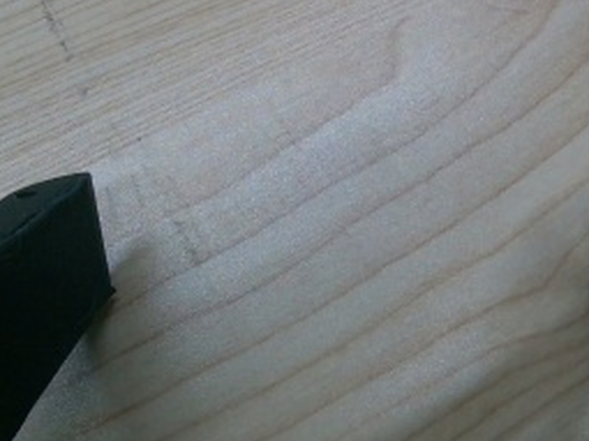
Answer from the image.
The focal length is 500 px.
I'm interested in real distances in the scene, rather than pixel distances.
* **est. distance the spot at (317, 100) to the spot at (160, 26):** 4.4 centimetres
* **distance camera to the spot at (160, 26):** 12.4 centimetres
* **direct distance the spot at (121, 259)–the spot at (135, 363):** 2.1 centimetres
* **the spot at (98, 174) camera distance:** 11.0 centimetres
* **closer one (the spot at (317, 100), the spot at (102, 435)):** the spot at (102, 435)
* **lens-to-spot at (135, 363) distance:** 9.6 centimetres
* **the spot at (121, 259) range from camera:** 10.3 centimetres
